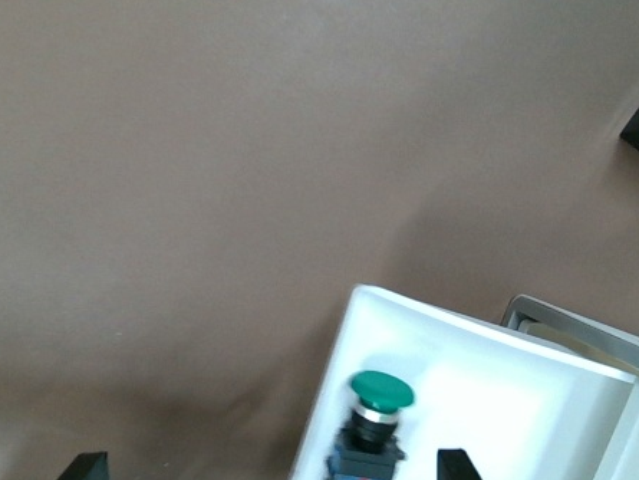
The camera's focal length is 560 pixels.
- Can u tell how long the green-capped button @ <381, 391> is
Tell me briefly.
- The length of the green-capped button @ <381, 391> is about 3.6 centimetres.
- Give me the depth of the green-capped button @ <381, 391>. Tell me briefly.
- The green-capped button @ <381, 391> is at a depth of 30.9 centimetres.
